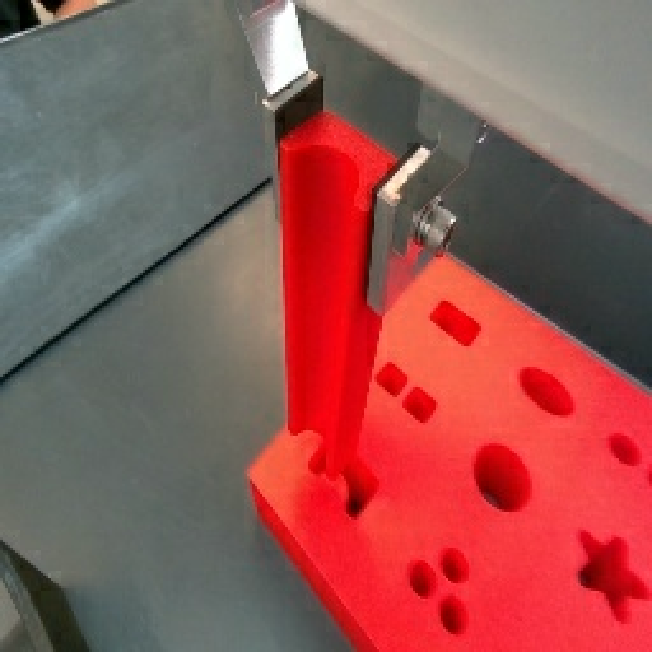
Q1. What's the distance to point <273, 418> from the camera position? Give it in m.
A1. Point <273, 418> sits about 0.33 metres away.

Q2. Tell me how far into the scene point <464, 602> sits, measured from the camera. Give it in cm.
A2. I'd say 21 centimetres.

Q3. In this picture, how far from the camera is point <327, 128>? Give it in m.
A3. Roughly 0.13 metres from the viewpoint.

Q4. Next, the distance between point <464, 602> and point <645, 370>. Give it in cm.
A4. Close to 25 centimetres.

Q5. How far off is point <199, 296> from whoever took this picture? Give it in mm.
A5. Roughly 404 millimetres from the viewpoint.

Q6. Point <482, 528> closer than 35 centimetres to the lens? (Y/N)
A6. Y

